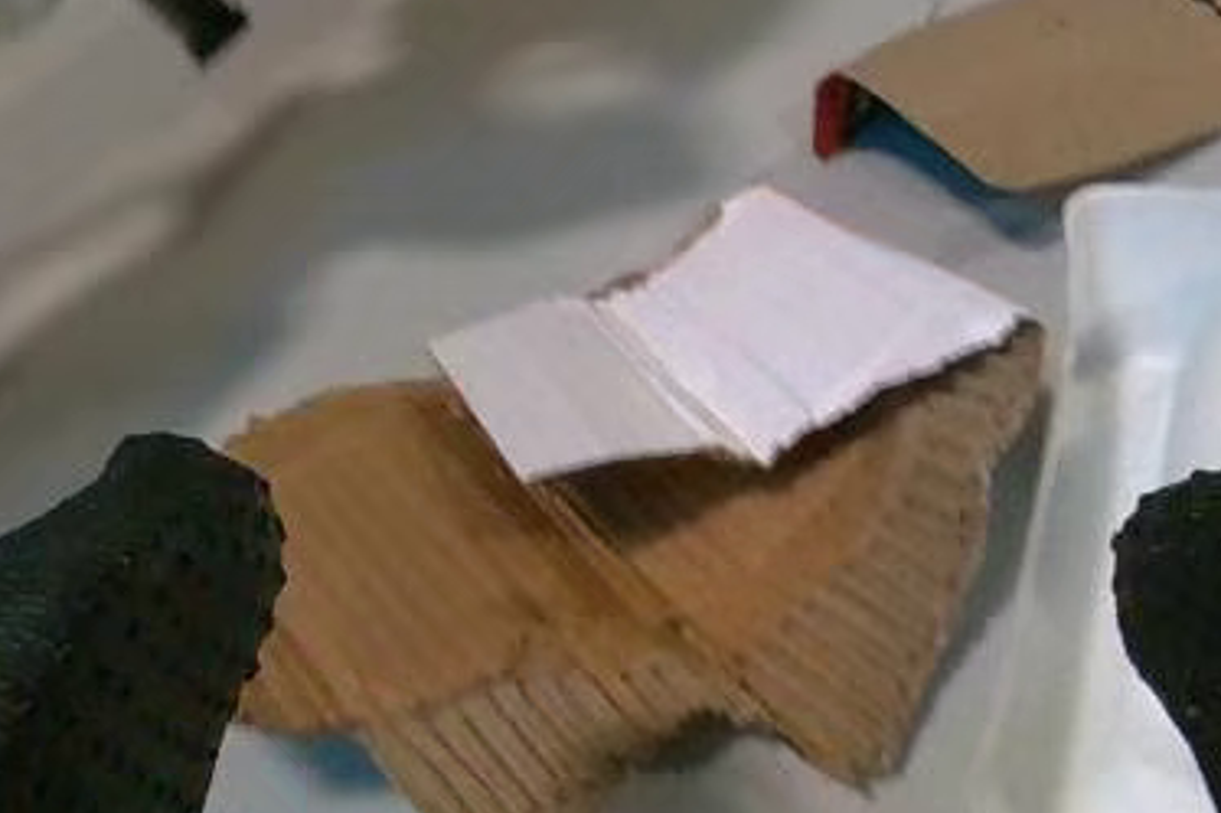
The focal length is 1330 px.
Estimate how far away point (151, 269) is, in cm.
26.9
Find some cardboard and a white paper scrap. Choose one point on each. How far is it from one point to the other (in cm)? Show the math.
Cardboard: at (1111, 66), depth ~ 23.6 cm
White paper scrap: at (785, 318), depth ~ 18.8 cm
Gap in the image plane ~ 8.1 cm
Depth gap = 23.6 - 18.8 = 4.8 cm
Straight-line distance = sqrt(gap in the image plane**2 + depth gap**2) = sqrt(8.1**2 + 4.8**2) = 9.4 cm
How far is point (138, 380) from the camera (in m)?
0.242
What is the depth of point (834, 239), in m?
0.195
